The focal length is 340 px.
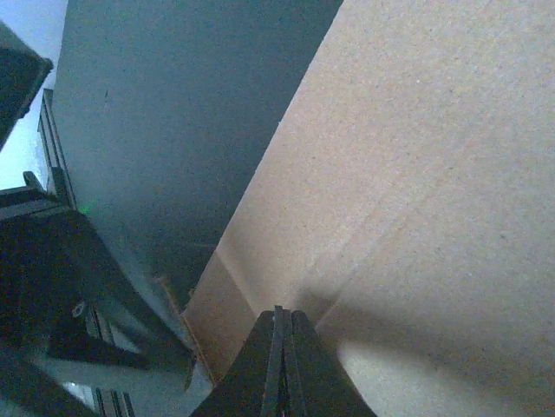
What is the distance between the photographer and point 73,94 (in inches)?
14.33

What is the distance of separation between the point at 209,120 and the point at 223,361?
9.8 centimetres

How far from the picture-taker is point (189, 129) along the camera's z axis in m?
0.158

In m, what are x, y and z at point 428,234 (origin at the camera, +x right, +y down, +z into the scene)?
(0.033, 0.005, 0.072)

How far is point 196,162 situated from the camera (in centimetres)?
15.2

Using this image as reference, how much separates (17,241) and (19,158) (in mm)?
558

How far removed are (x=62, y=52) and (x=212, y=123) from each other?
1.326 ft

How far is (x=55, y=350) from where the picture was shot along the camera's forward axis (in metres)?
0.134

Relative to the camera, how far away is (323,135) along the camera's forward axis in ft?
0.310

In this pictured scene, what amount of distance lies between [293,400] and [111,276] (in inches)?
3.51

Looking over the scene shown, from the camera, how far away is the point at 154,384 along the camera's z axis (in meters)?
0.120

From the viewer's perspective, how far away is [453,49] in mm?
69

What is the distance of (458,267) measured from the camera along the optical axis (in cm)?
6.7

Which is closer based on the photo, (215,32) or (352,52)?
(352,52)

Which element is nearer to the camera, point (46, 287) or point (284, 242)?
point (284, 242)

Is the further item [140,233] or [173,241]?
[140,233]

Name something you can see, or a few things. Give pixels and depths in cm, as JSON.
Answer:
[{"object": "cardboard", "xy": [416, 173], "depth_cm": 7.4}]

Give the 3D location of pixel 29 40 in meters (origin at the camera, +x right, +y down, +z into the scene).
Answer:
(-0.343, -0.236, 0.470)
